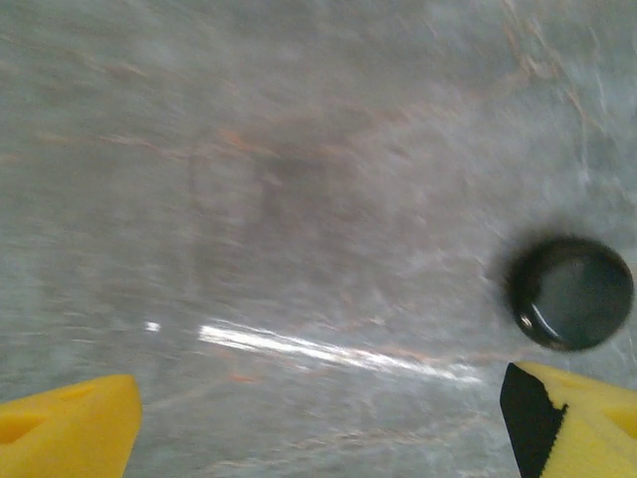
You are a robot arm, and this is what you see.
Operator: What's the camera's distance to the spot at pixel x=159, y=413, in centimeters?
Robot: It's 17.5 cm away.
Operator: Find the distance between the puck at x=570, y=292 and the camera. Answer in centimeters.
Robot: 15.7 cm, roughly.
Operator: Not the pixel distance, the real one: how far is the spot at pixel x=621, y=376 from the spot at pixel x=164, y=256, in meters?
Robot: That's roughly 0.219 m.
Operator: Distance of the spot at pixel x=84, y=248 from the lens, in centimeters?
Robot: 16.1 cm or so.
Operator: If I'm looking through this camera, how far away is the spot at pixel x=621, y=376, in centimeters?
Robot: It's roughly 18.5 cm from the lens.
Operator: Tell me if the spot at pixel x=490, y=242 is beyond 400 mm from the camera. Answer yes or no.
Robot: No.
